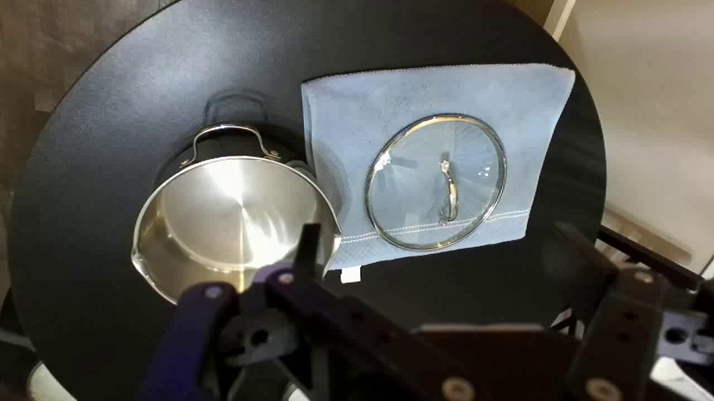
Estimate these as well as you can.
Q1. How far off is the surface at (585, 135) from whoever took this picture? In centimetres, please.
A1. 73.6 cm

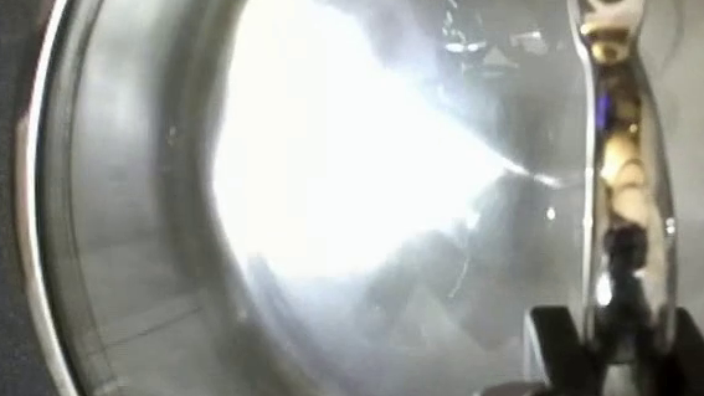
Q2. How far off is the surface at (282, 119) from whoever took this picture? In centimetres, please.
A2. 32.2 cm

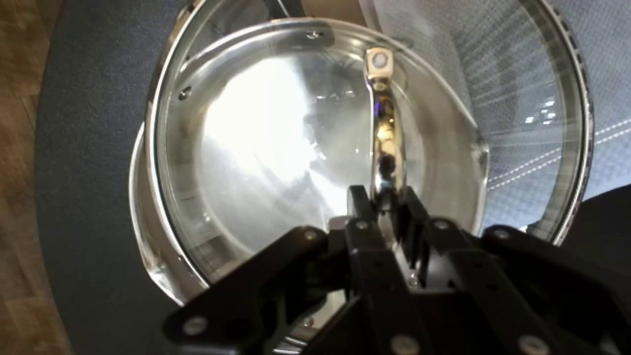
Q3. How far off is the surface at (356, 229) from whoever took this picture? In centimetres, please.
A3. 12.5 cm

